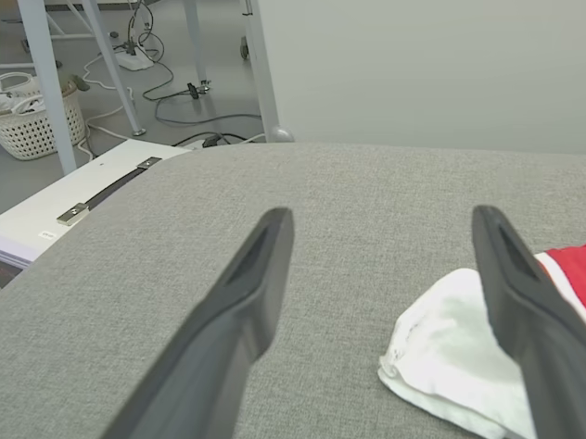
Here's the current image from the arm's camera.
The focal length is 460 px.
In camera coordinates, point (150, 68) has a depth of 74.1 inches.
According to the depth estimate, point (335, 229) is 12.3 inches from the camera.
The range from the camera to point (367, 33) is 23.0 inches.
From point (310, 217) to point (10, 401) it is 7.8 inches.
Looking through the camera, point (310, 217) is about 13.1 inches away.
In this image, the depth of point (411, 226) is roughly 11.9 inches.
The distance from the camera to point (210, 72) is 69.3 inches.
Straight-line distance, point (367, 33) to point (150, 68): 59.1 inches.
